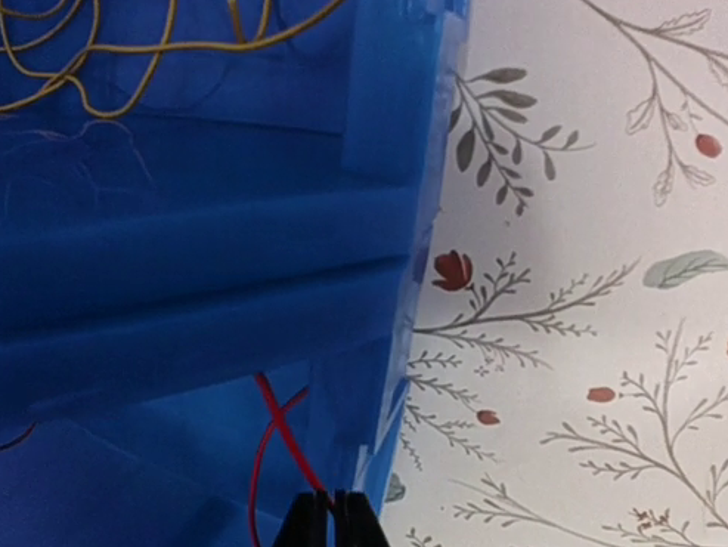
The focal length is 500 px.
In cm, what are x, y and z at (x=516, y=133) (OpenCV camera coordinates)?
(4.0, -3.6, 12.5)

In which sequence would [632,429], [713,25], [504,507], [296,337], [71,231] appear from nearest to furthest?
[71,231]
[296,337]
[713,25]
[632,429]
[504,507]

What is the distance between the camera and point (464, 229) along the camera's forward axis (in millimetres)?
137

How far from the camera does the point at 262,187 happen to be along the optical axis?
6.9cm

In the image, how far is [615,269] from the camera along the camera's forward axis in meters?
0.13

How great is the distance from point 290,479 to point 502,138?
140 millimetres

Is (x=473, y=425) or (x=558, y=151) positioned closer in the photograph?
(x=558, y=151)

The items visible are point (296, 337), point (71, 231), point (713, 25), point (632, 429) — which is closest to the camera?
point (71, 231)

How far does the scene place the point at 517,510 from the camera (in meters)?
0.16

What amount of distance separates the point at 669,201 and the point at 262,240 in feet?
0.36

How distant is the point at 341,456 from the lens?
9.9 cm

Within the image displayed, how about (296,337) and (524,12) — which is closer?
(296,337)

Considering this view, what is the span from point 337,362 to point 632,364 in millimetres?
95

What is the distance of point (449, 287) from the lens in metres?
0.14

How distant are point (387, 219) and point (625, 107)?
8.2 cm

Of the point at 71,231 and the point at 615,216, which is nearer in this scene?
the point at 71,231

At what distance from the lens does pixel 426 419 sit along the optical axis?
160mm

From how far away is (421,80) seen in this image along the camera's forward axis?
7.5 centimetres

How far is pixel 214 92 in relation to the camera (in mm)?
140

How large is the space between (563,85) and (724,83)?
46 millimetres

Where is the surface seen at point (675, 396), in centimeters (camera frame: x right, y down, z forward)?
(9.6, 3.8, 13.2)

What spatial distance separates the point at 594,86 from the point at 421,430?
11.7cm

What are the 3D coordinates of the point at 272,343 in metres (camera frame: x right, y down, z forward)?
(-0.013, 0.010, 0.068)
